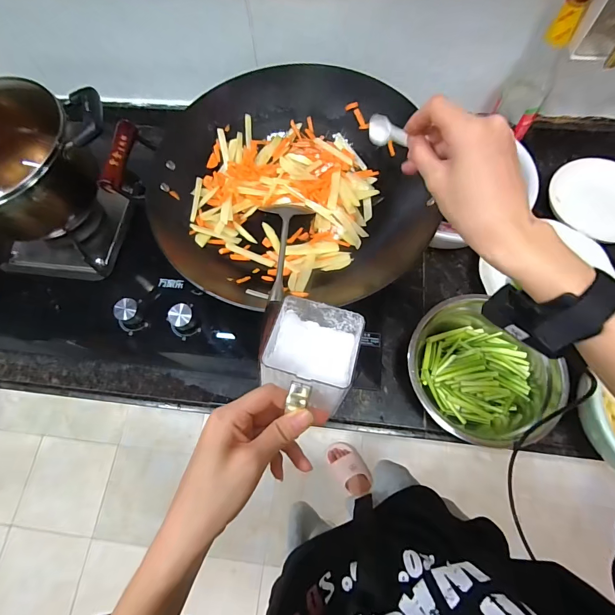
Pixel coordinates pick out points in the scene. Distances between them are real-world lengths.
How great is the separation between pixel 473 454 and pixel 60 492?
53.90 inches

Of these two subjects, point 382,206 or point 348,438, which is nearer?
point 382,206

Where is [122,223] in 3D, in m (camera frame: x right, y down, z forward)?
(-0.340, -0.155, 0.649)

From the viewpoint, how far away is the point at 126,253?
25.24 inches

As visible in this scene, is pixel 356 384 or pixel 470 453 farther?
pixel 470 453

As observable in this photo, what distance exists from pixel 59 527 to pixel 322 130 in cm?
140.5

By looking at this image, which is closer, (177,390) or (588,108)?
(177,390)

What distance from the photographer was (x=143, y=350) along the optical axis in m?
0.578

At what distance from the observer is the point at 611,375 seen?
9.64 inches

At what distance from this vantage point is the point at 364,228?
1.829 ft

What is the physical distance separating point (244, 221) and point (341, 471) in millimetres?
921

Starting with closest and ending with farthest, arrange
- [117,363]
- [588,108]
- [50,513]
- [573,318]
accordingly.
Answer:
[573,318], [117,363], [588,108], [50,513]

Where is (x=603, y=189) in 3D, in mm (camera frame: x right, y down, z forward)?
(534, -213, 637)

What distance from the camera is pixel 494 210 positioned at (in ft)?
0.829

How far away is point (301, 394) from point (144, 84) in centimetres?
75.0

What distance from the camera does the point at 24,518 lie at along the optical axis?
111.9cm

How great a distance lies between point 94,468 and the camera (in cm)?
117.5

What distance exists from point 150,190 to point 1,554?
131.4 centimetres

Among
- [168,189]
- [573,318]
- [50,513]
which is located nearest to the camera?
[573,318]

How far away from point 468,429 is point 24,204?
2.356 ft

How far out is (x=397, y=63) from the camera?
1.921 ft

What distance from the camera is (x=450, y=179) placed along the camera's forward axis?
10.31 inches

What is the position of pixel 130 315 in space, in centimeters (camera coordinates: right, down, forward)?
(-28.8, 1.3, 57.3)
